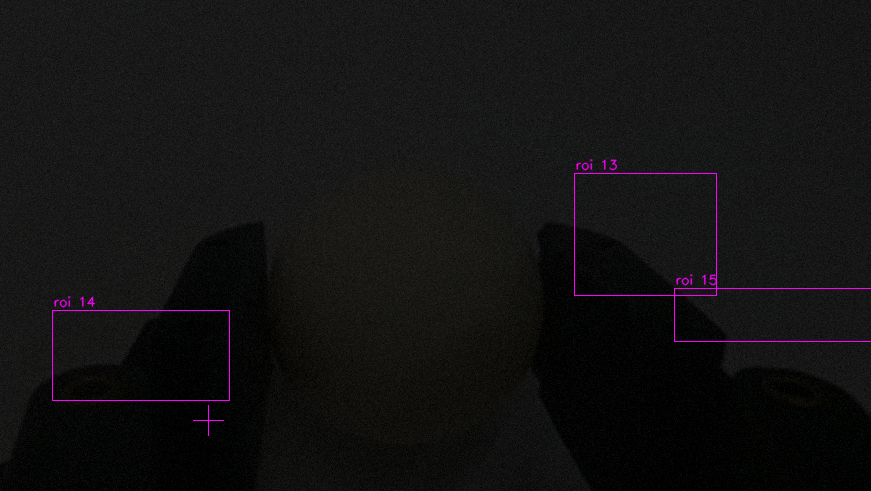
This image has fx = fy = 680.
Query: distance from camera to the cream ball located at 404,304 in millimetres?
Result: 77 mm
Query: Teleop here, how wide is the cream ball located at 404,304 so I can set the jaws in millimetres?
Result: 34 mm
